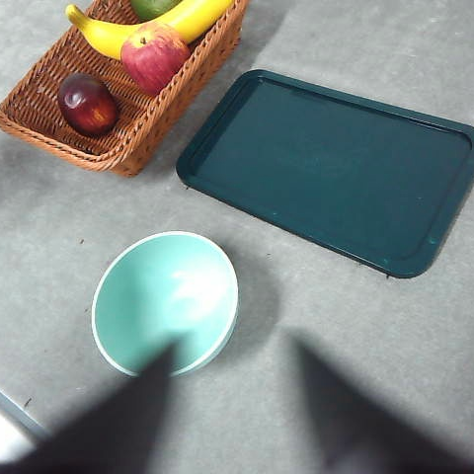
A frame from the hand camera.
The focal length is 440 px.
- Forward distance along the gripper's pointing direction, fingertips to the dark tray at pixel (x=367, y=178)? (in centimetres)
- Looks like 29.8 cm.
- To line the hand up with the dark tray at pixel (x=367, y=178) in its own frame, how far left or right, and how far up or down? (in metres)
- Aligning the claw with the dark tray at pixel (x=367, y=178) in the gripper's own frame takes 0.123 m right and 0.027 m down.
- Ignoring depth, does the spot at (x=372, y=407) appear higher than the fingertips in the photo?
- No.
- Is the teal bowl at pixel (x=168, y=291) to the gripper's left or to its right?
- Looks like left.
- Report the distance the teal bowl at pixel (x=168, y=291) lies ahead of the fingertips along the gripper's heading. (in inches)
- Something like 10.1 in.
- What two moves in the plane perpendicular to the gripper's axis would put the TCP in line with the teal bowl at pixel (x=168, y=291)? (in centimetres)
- The gripper should go 6.0 cm left and 12.3 cm down.
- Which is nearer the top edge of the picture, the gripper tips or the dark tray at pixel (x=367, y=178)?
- The dark tray at pixel (x=367, y=178) is nearer the top of the picture than the gripper tips.
